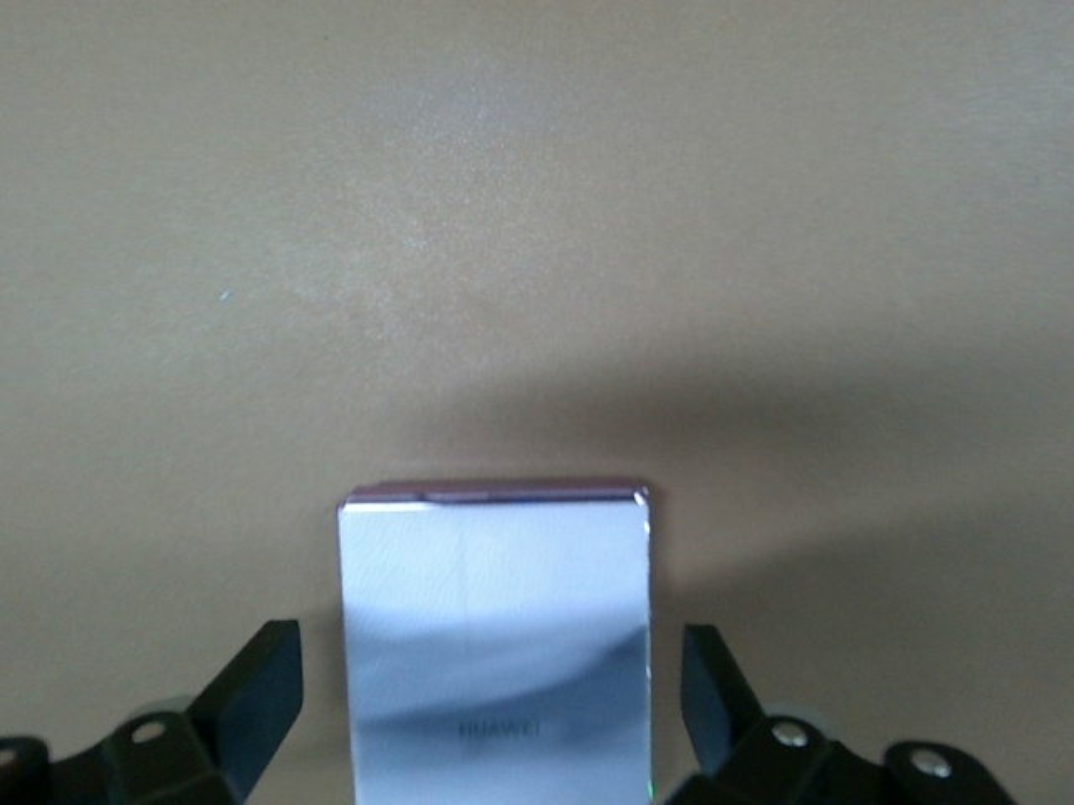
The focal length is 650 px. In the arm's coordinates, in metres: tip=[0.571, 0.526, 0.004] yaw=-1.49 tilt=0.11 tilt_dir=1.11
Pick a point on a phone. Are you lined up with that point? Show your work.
Phone: at (497, 596)
Going straight down, the gripper lands at: (498, 641)
Error right in the picture ~ 0.001 m
Error up in the picture ~ 0.015 m
Picture right, in the arm's axes = (cos(yaw), sin(yaw)) = (cos(-1.49), sin(-1.49)) = (0.081, -0.997)
Picture up, in the arm's axes = (-sin(yaw), cos(yaw)) = (0.997, 0.081)
Move = error right * picture right + error up * picture up = 0.001 * (0.081, -0.997) + 0.015 * (0.997, 0.081) = (0.015, 0.000) m
Goal = tip + move = (0.571, 0.526) + (0.015, 0.000) = (0.586, 0.526) m
Distance to move = sqrt(0.015**2 + 0.000**2) = 0.015 m
Lined up (within 0.02 m)? 0.015 < 0.02, so yes
